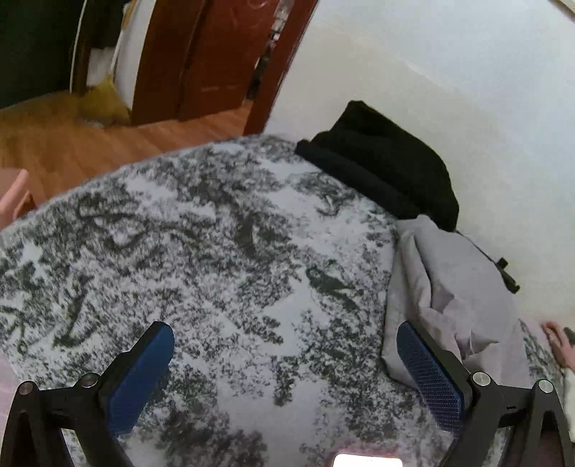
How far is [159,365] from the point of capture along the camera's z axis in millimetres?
76

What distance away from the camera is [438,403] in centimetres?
5.3

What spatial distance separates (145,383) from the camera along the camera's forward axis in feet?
0.210

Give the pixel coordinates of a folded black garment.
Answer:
[381,162]

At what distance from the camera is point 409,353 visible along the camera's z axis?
81 millimetres

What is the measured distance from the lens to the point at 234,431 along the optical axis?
116 millimetres

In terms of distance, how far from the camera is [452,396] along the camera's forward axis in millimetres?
47

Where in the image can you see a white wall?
(467,90)

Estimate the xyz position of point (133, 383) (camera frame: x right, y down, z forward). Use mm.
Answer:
(-53, 50, 57)

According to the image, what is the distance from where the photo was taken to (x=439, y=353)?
64mm

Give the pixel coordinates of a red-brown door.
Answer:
(201, 58)

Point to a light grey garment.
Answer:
(453, 287)

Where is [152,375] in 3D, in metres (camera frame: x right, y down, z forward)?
(-0.053, 0.054, 0.070)

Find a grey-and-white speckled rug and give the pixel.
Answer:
(216, 259)

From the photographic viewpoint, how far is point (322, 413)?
0.144 metres
